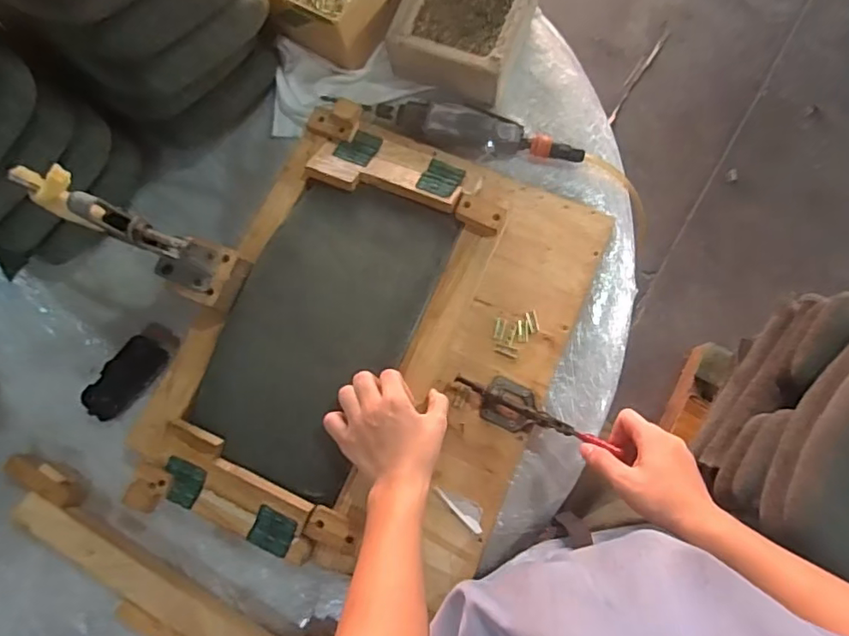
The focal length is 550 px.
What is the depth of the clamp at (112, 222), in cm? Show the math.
Edge pixels: (9, 170), (213, 275)
Physical size ≈ 21.4 cm
Size in pixels = √((213 − 9)² + (275 − 170)²) = 229 px
Distance from the camera = focal length × physical size ÷ size in pixels = 550 × 21.4 ÷ 229 = 51.4 cm
